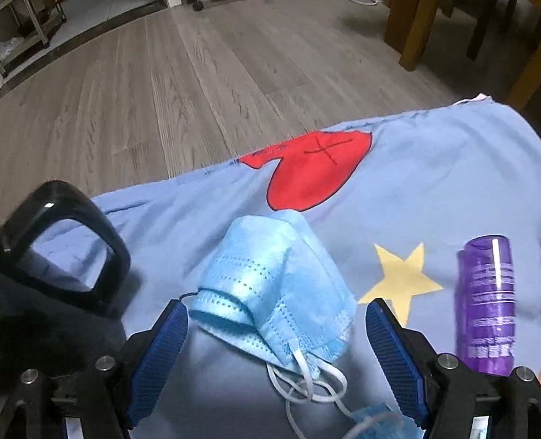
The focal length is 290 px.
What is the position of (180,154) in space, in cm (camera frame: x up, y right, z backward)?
(12.5, -17.1, -52.7)

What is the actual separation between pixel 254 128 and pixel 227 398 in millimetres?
500

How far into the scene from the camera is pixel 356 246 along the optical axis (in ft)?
0.526

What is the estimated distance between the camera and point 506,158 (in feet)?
0.629

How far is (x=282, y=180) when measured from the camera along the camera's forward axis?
0.175 meters

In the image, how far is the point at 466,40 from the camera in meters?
0.803

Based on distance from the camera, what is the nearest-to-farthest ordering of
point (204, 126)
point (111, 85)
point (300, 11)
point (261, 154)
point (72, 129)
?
point (261, 154), point (204, 126), point (72, 129), point (111, 85), point (300, 11)

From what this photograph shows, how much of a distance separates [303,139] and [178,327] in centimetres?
14.2

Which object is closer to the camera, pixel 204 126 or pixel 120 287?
pixel 120 287

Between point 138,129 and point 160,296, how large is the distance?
1.775 feet

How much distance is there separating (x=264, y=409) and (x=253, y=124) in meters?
0.517

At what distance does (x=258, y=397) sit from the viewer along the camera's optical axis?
0.128 m

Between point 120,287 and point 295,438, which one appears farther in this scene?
point 120,287

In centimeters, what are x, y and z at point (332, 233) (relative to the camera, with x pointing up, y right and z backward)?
(-0.8, 3.6, -16.5)

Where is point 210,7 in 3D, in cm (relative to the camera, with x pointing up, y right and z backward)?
(86.1, -24.4, -92.6)

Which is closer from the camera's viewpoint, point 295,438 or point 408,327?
point 295,438

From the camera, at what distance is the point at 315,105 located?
574 mm

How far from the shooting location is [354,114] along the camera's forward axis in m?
0.557

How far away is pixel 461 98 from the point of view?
597mm

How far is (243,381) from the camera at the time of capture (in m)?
0.132

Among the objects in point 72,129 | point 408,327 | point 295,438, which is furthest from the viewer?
point 72,129

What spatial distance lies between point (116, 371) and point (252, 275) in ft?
0.221

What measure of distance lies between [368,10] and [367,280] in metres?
1.170
